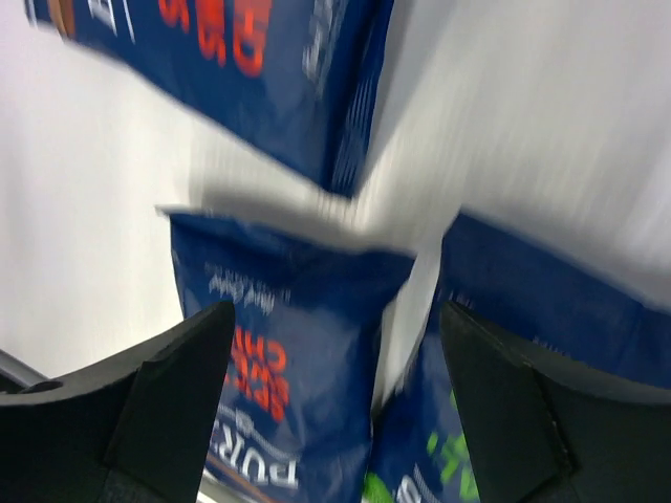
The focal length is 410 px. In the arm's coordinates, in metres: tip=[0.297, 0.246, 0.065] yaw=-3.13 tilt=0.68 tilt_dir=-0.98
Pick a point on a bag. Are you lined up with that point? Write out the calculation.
Bag: at (291, 424)
Where the gripper would land if lowered vertically: (354, 290)
Gap right in the image ~ -0.028 m
Gap up in the image ~ -0.071 m
Image right, in the arm's axes = (cos(yaw), sin(yaw)) = (cos(-3.13), sin(-3.13)) = (-1.000, -0.012)
Image up, in the arm's axes = (-sin(yaw), cos(yaw)) = (0.012, -1.000)
Move = gap right * image right + gap up * image up = -0.028 * (-1.000, -0.012) + (-0.071) * (0.012, -1.000) = (0.027, 0.071) m
Goal = tip + move = (0.297, 0.246) + (0.027, 0.071) = (0.324, 0.317) m
Length of the move = sqrt(0.027**2 + 0.071**2) = 0.076 m
Lined up (within 0.02 m)? 0.076 >= 0.02, so no
